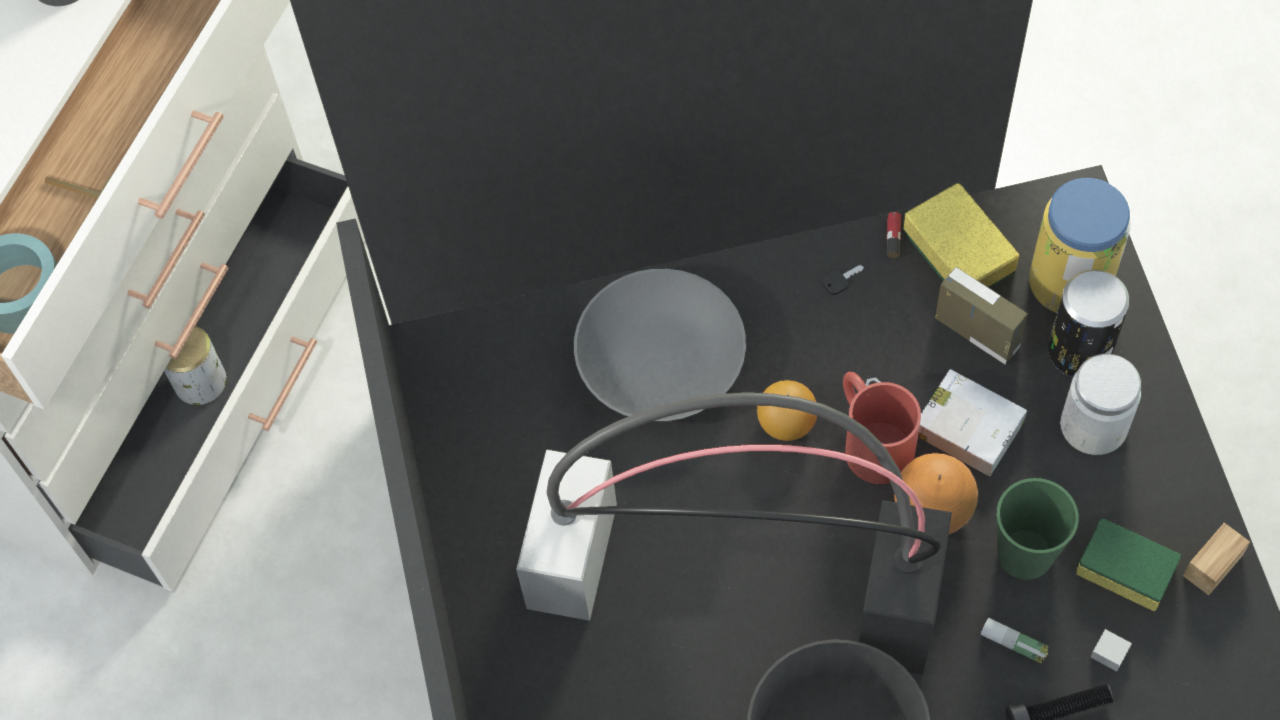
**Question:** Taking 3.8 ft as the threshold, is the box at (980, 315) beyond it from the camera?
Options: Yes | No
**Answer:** Yes

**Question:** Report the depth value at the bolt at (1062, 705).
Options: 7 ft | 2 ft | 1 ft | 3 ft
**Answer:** 7 ft

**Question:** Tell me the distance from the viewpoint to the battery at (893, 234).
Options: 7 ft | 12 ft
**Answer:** 7 ft

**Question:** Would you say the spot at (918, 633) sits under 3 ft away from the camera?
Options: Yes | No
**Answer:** No

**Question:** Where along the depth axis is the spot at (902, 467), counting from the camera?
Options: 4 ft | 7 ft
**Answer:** 7 ft

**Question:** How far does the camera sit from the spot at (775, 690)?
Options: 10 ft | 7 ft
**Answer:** 7 ft

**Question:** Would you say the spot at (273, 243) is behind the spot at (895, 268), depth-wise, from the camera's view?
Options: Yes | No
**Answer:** Yes

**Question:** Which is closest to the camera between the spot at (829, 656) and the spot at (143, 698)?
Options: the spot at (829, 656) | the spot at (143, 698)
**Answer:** the spot at (829, 656)

